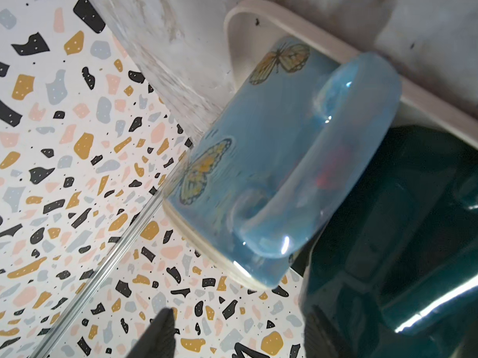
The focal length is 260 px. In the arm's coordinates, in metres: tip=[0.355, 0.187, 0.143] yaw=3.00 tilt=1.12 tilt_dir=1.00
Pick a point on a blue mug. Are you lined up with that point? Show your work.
Blue mug: pixel (280, 158)
Where the gripper would land if lowered vertically: (301, 234)
Offset right in the picture ≈ -0.023 m
Offset up in the picture ≈ -0.016 m (measured in the arm's xy plane; from this camera angle, the point appears above the landing spot)
Picture right, in the arm's axes = (cos(yaw), sin(yaw)) = (cos(3.00), sin(3.00)) = (-0.990, 0.141)
Picture up, in the arm's axes = (-sin(yaw), cos(yaw)) = (-0.141, -0.990)
Move = offset right * picture right + offset up * picture up = -0.023 * (-0.990, 0.141) + (-0.016) * (-0.141, -0.990) = (0.025, 0.013) m
Goal = tip + move = (0.355, 0.187) + (0.025, 0.013) = (0.380, 0.200) m
Distance to move = sqrt(0.025^2 + 0.013^2) = 0.028 m
Lined up (within 0.02 m)? 0.028 >= 0.02, so no
